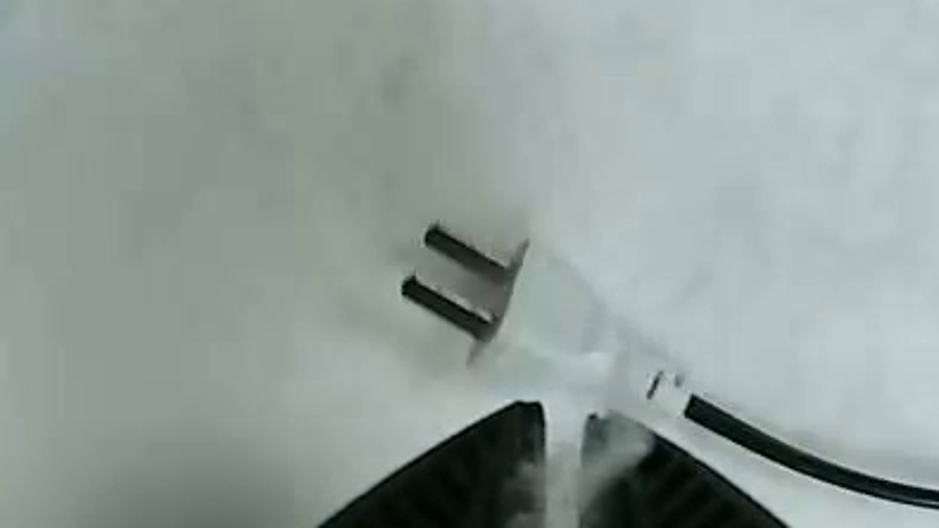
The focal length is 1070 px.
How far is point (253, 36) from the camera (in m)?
0.191
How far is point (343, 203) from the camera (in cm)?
19.2
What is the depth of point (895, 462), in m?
0.193
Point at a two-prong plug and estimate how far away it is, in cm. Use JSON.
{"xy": [533, 317], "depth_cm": 18.6}
